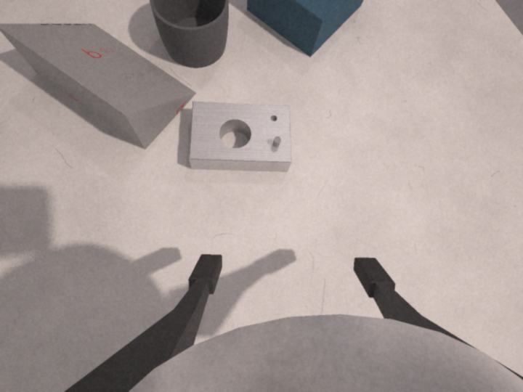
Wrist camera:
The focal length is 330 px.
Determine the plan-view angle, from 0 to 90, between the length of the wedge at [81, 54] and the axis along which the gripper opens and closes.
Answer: Roughly 33 degrees
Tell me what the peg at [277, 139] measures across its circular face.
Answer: Roughly 0.4 cm
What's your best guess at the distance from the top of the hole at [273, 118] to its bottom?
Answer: Roughly 0.4 cm
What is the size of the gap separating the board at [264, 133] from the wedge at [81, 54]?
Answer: Roughly 0.9 cm
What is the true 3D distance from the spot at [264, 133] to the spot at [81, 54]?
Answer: Roughly 11.9 cm
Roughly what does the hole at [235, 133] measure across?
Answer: Roughly 2.0 cm
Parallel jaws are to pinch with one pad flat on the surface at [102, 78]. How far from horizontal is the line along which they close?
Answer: Roughly 51 degrees
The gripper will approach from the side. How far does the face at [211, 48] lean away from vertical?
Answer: Roughly 3 degrees
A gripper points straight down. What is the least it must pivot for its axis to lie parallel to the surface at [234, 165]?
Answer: Roughly 0 degrees
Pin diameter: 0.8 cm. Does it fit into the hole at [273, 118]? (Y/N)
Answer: N
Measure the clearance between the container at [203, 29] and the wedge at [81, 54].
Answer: Roughly 1.1 cm
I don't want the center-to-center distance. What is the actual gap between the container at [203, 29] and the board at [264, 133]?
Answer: Roughly 3.5 cm
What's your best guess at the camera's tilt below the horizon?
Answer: Roughly 73 degrees
